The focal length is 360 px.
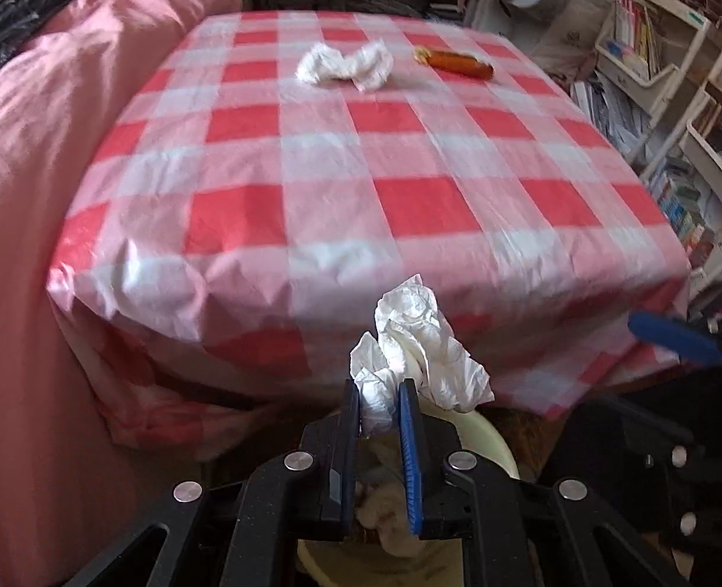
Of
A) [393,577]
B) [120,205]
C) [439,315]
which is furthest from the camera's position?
[393,577]

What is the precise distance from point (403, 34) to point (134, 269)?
45.5 centimetres

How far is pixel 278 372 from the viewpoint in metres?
0.227

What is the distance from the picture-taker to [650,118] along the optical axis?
0.676 meters

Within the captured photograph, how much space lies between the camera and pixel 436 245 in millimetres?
197

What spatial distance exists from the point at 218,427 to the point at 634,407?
265 mm

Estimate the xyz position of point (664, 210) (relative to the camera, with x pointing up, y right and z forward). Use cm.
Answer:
(21.6, 76.5, 66.1)

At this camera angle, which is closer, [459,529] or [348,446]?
[459,529]

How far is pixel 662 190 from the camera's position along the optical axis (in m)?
0.650

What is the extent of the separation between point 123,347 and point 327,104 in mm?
242

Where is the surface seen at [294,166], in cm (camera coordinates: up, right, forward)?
(8.2, -4.3, 22.2)

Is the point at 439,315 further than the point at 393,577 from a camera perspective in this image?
No

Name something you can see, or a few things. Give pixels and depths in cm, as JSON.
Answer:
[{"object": "yellow bin", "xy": [487, 435], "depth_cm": 31.5}, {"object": "orange wrapper", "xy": [454, 61], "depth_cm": 33.3}, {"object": "crumpled white tissue", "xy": [426, 346], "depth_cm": 13.5}, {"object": "checked table", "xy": [378, 182], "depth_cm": 22.2}]

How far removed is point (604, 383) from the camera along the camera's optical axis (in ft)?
1.144

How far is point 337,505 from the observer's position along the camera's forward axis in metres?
0.066

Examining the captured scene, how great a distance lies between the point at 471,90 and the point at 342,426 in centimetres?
36.3

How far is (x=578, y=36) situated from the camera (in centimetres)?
71.6

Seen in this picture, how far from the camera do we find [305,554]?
0.242 meters
